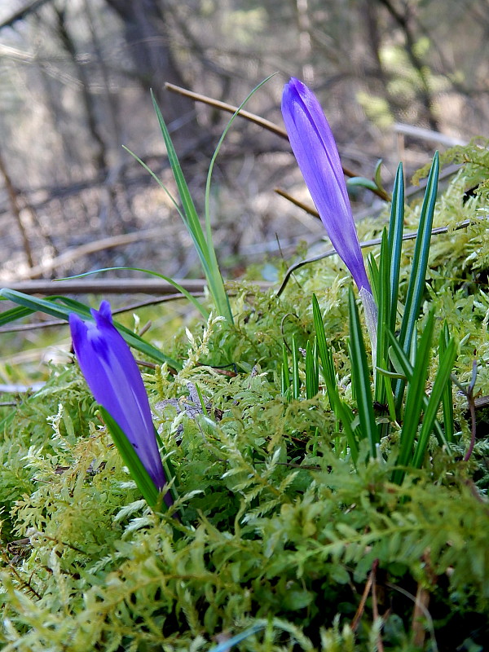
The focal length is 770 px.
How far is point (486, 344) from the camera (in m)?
0.192
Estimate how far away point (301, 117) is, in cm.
16.8
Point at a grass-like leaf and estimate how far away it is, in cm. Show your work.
Pixel: (419, 259)
Edges: (404, 349), (437, 151)
Size in the image = sqrt((437 - 404)**2 + (349 - 151)**2) = 201 px
True size ~ 4.6 cm
Distance = focal length * true size / size in the image = 770 * 4.6 / 201 = 17.6 cm
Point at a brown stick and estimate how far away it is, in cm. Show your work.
Pixel: (241, 114)
Edges: (166, 83), (383, 197)
Size in the image = sqrt((383 - 166)**2 + (197 - 83)**2) = 245 px
True size ~ 8.3 cm
Distance = focal length * true size / size in the image = 770 * 8.3 / 245 = 26.1 cm
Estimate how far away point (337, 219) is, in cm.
17.4
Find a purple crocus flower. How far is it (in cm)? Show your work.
Pixel: (323, 174)
Edges: (292, 77), (370, 292)
Size in the image = sqrt((370 - 292)**2 + (292 - 77)**2) = 229 px
True size ~ 5.1 cm
Distance = focal length * true size / size in the image = 770 * 5.1 / 229 = 17.1 cm
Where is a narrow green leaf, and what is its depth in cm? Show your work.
Pixel: (212, 253)
Edges: (222, 312), (263, 80)
Size in the image = sqrt((263 - 222)**2 + (312 - 80)**2) = 236 px
True size ~ 7.1 cm
Distance = focal length * true size / size in the image = 770 * 7.1 / 236 = 23.2 cm
